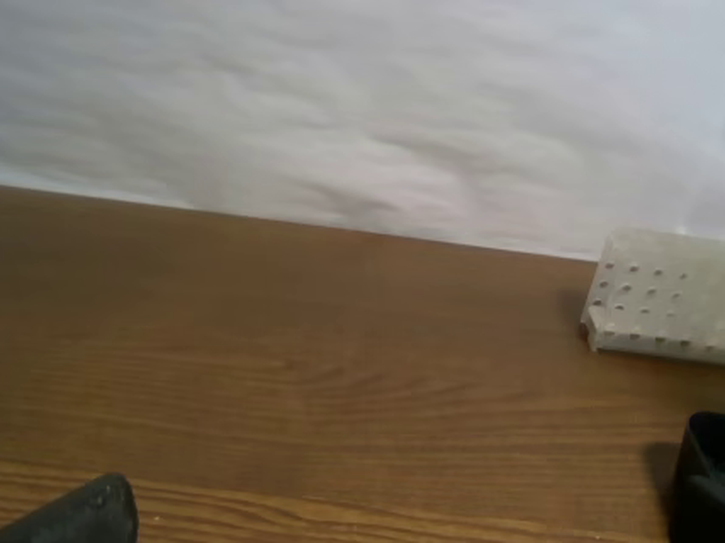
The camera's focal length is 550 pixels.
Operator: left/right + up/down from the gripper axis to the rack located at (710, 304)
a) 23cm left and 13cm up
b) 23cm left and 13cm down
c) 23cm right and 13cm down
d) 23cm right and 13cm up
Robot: c) 23cm right and 13cm down
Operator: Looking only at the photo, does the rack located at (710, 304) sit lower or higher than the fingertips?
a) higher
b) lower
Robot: a) higher
